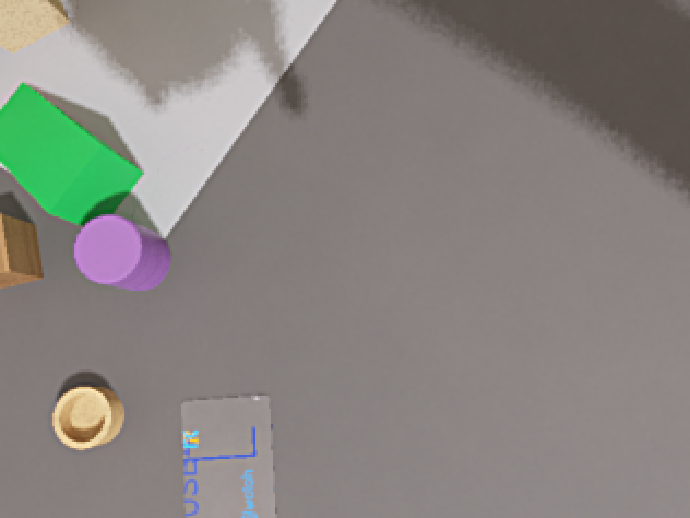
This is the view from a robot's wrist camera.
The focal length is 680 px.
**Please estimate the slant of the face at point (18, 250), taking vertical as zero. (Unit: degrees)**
0°

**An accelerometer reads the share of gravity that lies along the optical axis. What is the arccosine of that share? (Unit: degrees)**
11°

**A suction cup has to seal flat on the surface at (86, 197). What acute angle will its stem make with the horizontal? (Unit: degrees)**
0°

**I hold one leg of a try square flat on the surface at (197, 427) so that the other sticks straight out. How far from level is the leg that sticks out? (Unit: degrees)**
90°

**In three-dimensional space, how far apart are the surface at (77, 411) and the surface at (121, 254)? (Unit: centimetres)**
10.7 centimeters

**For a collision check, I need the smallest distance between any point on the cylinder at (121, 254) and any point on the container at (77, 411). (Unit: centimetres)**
6.1 centimeters

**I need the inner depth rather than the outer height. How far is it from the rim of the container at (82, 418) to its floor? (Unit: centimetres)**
1.3 centimeters

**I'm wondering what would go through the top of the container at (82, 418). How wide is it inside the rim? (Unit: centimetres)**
2.8 centimeters

